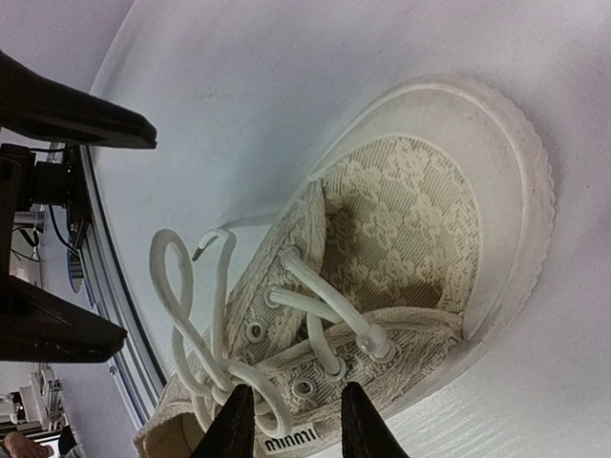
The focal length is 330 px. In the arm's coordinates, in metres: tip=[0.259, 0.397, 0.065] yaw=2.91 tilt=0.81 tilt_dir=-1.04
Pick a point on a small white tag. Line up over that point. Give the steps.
Small white tag: pixel (304, 436)
Spot straight below the gripper: (325, 382)
Offset right in the image ≈ -0.009 m
Offset up in the image ≈ -0.024 m
Image right, in the arm's axes = (cos(yaw), sin(yaw)) = (cos(2.91), sin(2.91)) = (-0.973, 0.230)
Image up, in the arm's axes = (-sin(yaw), cos(yaw)) = (-0.230, -0.973)
Move = offset right * image right + offset up * image up = -0.009 * (-0.973, 0.230) + (-0.024) * (-0.230, -0.973) = (0.014, 0.021) m
Goal = tip + move = (0.259, 0.397) + (0.014, 0.021) = (0.273, 0.418) m
Length of the move = sqrt(0.014^2 + 0.021^2) = 0.025 m
Lined up before the move (within 0.02 m)? 0.025 >= 0.02, so no
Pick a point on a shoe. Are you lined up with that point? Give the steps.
Shoe: pixel (402, 257)
Spot straight below the gripper: (325, 382)
Offset right in the image ≈ 0.020 m
Offset up in the image ≈ 0.043 m
Image right, in the arm's axes = (cos(yaw), sin(yaw)) = (cos(2.91), sin(2.91)) = (-0.973, 0.230)
Image up, in the arm's axes = (-sin(yaw), cos(yaw)) = (-0.230, -0.973)
Move = offset right * image right + offset up * image up = 0.020 * (-0.973, 0.230) + 0.043 * (-0.230, -0.973) = (-0.029, -0.037) m
Goal = tip + move = (0.259, 0.397) + (-0.029, -0.037) = (0.230, 0.360) m
Length of the move = sqrt((-0.029)^2 + (-0.037)^2) = 0.047 m
Lined up (within 0.02 m)? 0.047 >= 0.02, so no
